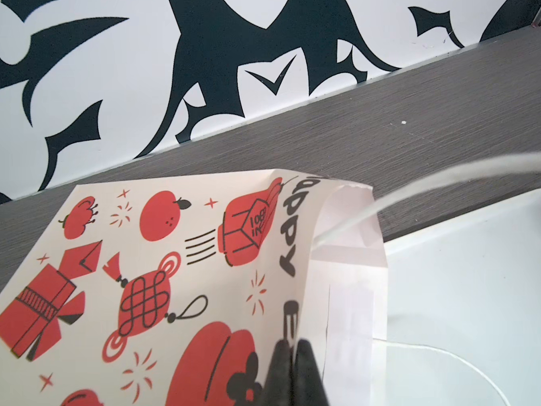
Is the surface at x=292, y=150 further away from the camera than the surface at x=110, y=239? -> Yes.
How much larger is the depth of the surface at x=387, y=62 than that of the surface at x=379, y=168? Reply in plain English. -> 12.6 centimeters.
What is the true 3D distance from the surface at x=371, y=49 to the surface at x=292, y=150? Reply in plain English. -> Best guess: 23.5 centimeters.
I want the one farther from the camera, the surface at x=371, y=49 or the surface at x=318, y=153. Reply in plain English. -> It would be the surface at x=371, y=49.
I want to know how far the surface at x=315, y=172 is from the camera. Reply in plain English. -> The depth is 37.3 centimeters.
Measure the straight-line distance from the surface at x=110, y=239 to the surface at x=387, y=62. Reply in plain English. -> 51.4 centimeters or so.
I need the actual distance from the surface at x=379, y=168 to the surface at x=315, y=172, not the on-screen one. Reply in plain English. -> I get 8.7 centimeters.
